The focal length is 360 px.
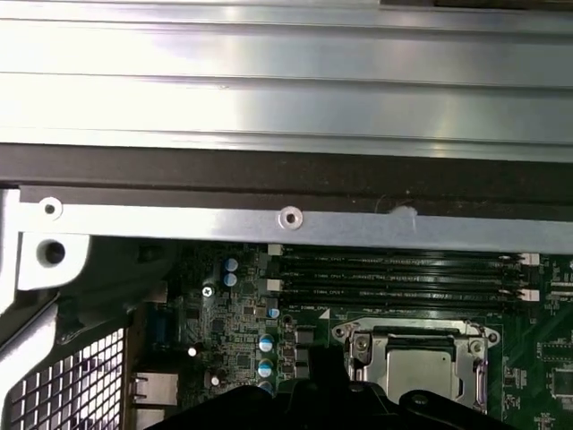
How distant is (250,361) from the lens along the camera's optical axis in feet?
0.711

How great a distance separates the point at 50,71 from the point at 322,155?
0.265m

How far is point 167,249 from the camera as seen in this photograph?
6.31 inches

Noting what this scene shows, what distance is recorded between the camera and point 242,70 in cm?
25.0

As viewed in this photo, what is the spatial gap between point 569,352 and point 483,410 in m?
0.066

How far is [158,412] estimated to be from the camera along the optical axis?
0.189m

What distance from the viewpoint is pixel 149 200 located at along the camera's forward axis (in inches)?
2.86

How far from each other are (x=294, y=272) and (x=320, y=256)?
0.063 feet

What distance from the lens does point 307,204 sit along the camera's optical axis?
7.2 centimetres

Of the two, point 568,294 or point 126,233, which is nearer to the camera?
point 126,233

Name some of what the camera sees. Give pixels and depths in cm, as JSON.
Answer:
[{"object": "socket", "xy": [416, 358], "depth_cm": 20.7}]

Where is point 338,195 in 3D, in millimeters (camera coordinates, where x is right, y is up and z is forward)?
(11, 5, 72)

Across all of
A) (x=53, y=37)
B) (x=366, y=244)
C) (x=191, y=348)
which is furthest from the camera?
(x=53, y=37)

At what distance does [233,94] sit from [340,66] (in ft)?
0.257

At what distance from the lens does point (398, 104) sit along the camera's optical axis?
9.81 inches

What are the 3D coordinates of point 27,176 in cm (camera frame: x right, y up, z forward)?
(-5.3, 0.9, 7.3)

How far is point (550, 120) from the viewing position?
24.7cm

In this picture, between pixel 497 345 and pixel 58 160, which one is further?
pixel 497 345
